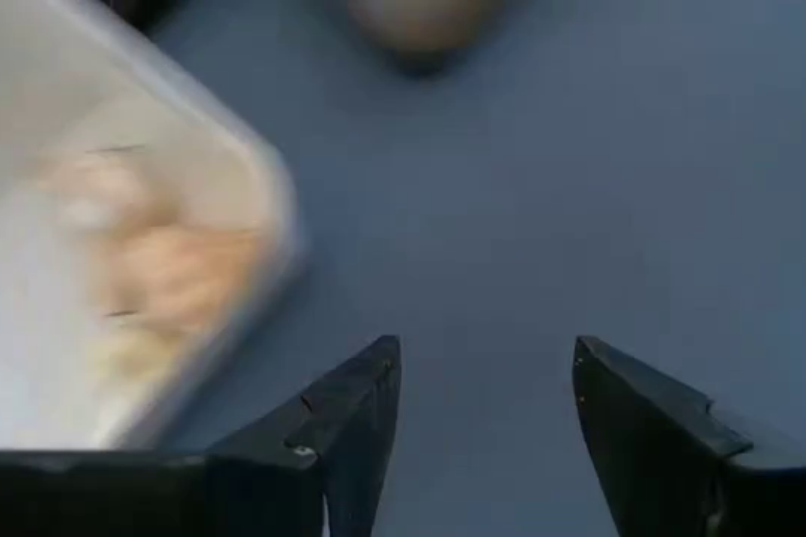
Operator: by how far is the white basket near (73, 88) above or below the gripper axis in the wrist cam image
A rough figure will do.
Robot: 6 centimeters up.
Operator: Lateral shift needed to align the end effector with the white basket near (73, 88)? A rough figure will do.
Robot: 18 centimeters to the left.
Operator: Tell me how much farther the gripper must advance to line up with the white basket near (73, 88). A rough figure will do.
Robot: Approximately 13 centimeters.
